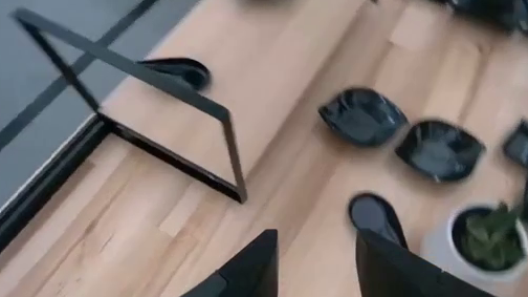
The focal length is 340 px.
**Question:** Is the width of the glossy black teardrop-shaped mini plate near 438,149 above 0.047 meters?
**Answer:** Yes

